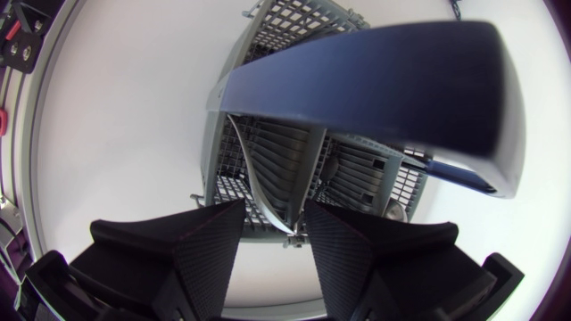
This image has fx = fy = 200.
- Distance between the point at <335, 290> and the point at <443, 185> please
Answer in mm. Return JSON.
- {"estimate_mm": 658}
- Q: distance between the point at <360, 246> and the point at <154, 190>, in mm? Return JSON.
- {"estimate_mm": 203}
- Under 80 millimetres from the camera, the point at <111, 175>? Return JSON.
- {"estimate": false}
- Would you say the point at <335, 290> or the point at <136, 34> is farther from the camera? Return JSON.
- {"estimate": "point at <136, 34>"}
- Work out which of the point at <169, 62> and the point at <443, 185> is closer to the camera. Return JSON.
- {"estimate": "point at <169, 62>"}
